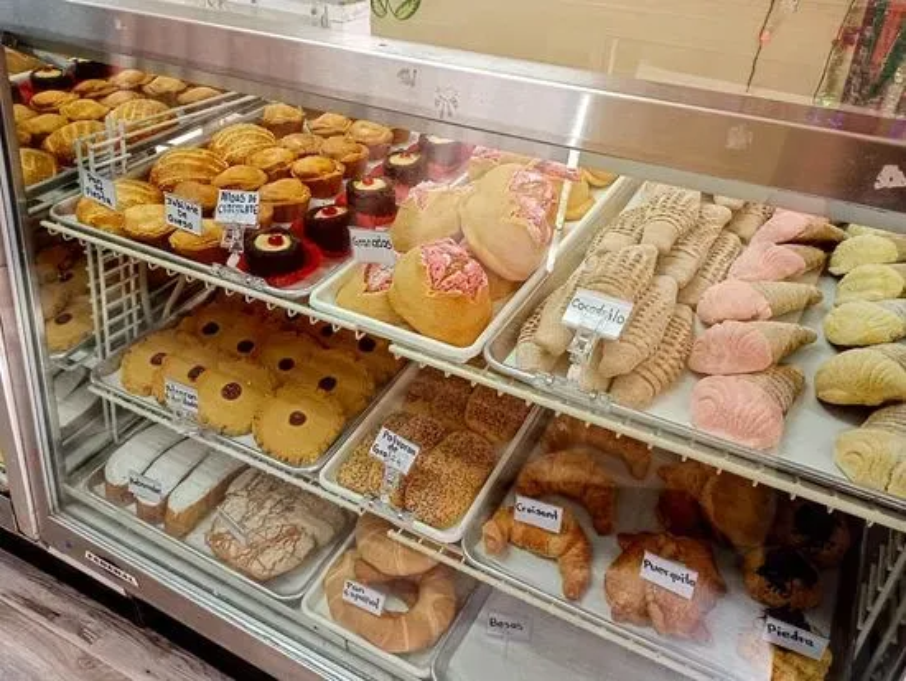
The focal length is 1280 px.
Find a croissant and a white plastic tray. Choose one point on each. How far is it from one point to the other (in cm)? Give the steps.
Croissant: at (546, 546), depth ≈ 163.4 cm
White plastic tray: at (608, 549), depth ≈ 164.9 cm
Difference in the image plane ≈ 8.2 cm
Depth difference = 164.9 − 163.4 = 1.5 cm
Total distance = √(difference in the image plane² + depth difference²) = √(8.2² + 1.5²) = 8.3 cm
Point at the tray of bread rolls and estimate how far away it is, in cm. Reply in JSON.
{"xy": [463, 263], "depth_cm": 157.0}
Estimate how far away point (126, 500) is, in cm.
192.4
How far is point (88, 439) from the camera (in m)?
1.99
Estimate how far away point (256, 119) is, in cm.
193.1
